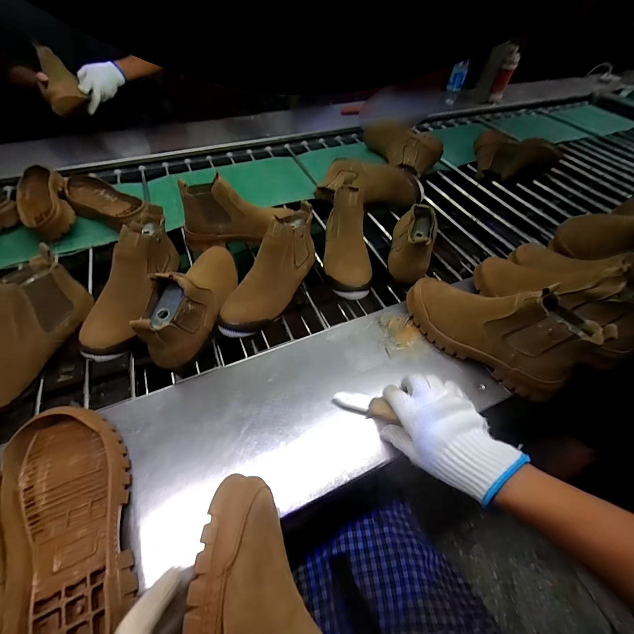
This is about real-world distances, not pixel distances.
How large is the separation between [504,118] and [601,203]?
2.321 feet

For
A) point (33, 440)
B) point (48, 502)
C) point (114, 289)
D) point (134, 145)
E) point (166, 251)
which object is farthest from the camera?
point (134, 145)

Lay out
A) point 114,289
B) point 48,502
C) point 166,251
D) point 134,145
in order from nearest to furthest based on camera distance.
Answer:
point 48,502 < point 114,289 < point 166,251 < point 134,145

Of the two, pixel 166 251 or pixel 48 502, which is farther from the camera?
pixel 166 251

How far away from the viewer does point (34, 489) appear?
1.211 feet

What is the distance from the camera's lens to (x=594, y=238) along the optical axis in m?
0.542

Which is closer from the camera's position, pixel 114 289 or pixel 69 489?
pixel 69 489

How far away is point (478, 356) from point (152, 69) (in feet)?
5.186

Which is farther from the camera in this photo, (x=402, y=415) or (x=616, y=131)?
(x=616, y=131)

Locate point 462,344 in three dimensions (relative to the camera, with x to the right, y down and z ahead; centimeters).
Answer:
(24.8, 4.6, 50.4)

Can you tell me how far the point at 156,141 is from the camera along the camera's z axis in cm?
126.6

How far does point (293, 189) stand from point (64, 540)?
2.883 feet

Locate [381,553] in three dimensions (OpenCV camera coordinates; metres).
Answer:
(0.102, 0.372, 0.468)

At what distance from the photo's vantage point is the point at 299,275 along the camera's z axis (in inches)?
24.42

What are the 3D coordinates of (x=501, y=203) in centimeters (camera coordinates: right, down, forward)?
(55.5, -34.4, 89.6)

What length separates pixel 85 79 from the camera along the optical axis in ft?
3.172

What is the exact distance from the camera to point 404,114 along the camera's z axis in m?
1.702

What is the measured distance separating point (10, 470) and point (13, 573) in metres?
0.124

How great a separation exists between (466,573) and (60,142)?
205.2 cm

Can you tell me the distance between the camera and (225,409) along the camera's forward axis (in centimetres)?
44.9

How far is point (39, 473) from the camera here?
38.0cm

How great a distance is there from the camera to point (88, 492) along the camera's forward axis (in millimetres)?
367

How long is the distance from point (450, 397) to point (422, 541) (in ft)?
1.001
